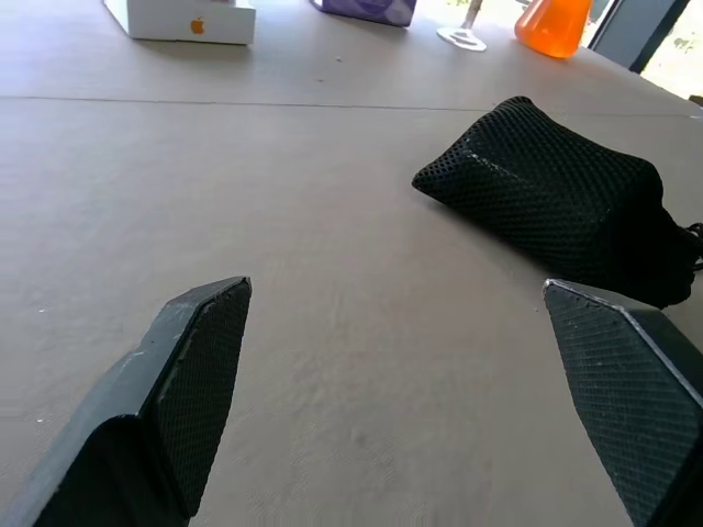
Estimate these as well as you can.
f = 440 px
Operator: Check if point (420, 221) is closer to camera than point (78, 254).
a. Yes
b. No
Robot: b. No
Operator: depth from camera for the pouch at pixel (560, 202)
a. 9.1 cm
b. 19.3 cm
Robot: b. 19.3 cm
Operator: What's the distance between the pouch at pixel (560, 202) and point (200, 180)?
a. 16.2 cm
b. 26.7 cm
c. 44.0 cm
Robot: a. 16.2 cm
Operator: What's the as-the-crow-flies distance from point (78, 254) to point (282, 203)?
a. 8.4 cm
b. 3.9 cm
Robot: a. 8.4 cm
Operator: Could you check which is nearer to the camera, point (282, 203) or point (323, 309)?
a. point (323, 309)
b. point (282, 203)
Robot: a. point (323, 309)
